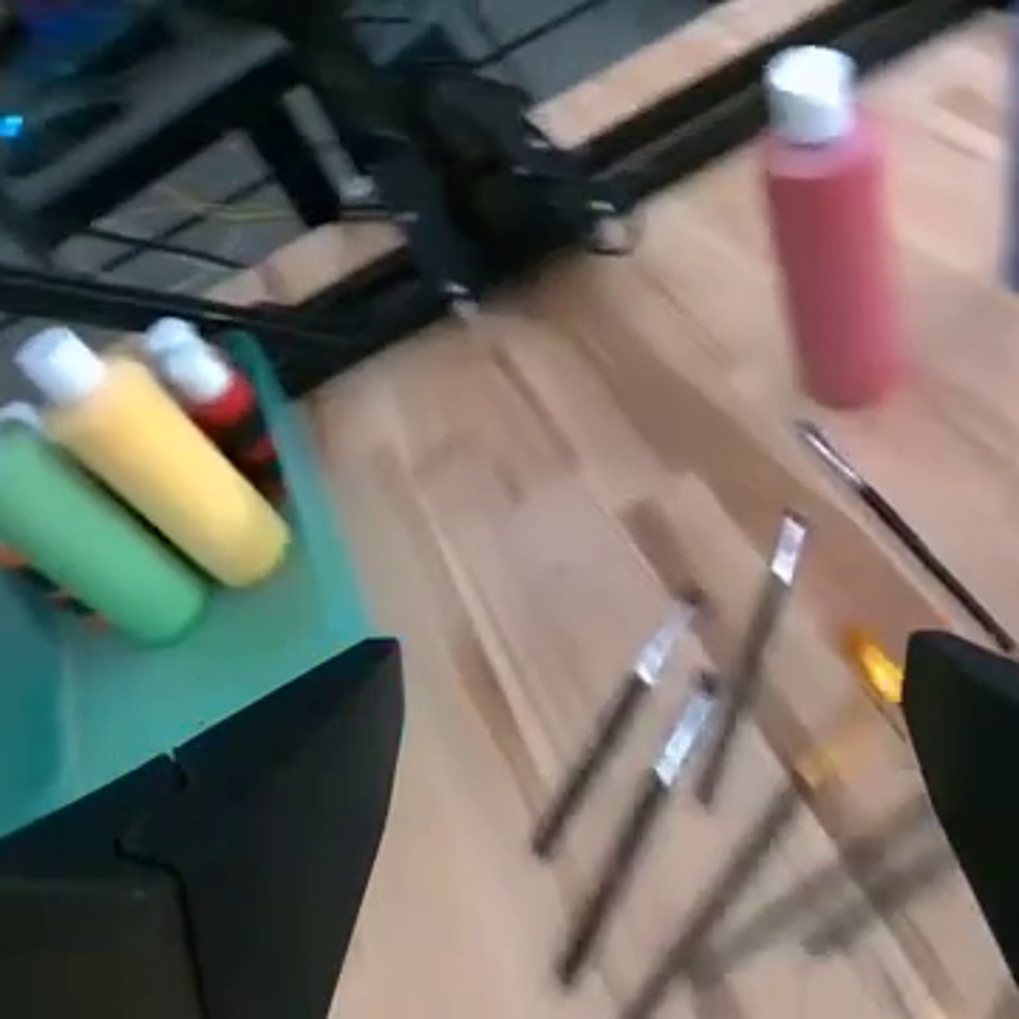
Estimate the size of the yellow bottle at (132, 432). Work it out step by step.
Real size ≈ 16.5 cm
Opposite edges: (27, 340), (278, 560)
Apparent size = √((278 - 27)² + (560 - 340)²) = 334 px
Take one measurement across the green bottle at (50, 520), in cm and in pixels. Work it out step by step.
Real size ≈ 4.7 cm
Opposite edges: (23, 556), (83, 477)
Apparent size = √((83 - 23)² + (556 - 477)²) = 99 px
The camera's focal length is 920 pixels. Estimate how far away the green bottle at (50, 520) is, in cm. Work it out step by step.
Depth = focal length × real size / apparent size = 920 × 4.7 / 99 = 43.7 cm
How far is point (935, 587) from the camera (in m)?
0.383
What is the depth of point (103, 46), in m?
0.902
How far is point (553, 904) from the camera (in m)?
0.354
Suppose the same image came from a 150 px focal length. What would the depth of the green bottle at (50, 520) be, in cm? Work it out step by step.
Depth = focal length × real size / apparent size = 150 × 4.7 / 99 = 7.1 cm
